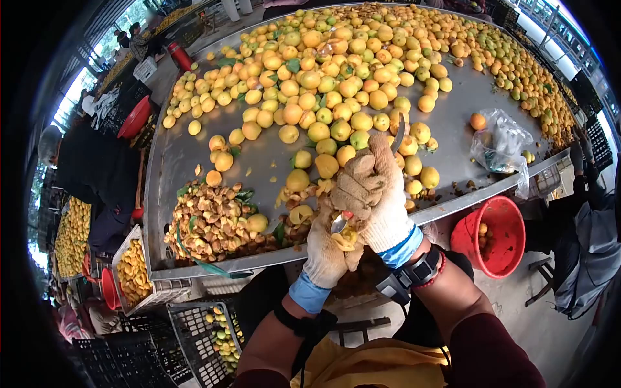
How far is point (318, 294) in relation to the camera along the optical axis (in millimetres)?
273

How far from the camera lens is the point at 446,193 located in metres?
0.410

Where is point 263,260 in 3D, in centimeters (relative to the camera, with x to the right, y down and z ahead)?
(-12.4, 12.0, 35.6)

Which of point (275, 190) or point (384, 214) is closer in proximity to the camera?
point (384, 214)

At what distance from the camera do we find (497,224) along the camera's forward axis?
0.660 m

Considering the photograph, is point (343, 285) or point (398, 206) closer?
point (398, 206)

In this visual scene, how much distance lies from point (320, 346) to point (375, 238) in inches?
11.63

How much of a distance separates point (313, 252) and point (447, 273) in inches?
7.77

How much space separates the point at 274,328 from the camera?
0.250 m

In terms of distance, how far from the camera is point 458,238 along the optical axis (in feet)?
2.269

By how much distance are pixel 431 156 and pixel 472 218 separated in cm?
40.5

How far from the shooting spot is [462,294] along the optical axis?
21.7 centimetres

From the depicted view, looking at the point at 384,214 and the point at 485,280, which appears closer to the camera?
the point at 384,214

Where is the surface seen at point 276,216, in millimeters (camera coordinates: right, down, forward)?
(-118, 41, 441)

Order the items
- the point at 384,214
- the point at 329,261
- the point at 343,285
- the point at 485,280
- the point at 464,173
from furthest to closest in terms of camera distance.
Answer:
the point at 485,280
the point at 343,285
the point at 464,173
the point at 329,261
the point at 384,214

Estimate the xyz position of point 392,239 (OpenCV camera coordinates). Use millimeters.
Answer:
(82, 53, 241)

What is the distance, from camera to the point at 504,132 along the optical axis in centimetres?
37.3

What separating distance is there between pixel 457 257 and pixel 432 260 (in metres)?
0.152

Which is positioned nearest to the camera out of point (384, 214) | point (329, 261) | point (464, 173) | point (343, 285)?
point (384, 214)

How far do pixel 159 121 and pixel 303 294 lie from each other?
817mm

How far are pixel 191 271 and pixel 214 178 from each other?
0.247 m

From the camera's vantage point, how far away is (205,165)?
0.525 meters

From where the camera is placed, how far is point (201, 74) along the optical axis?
66.8cm
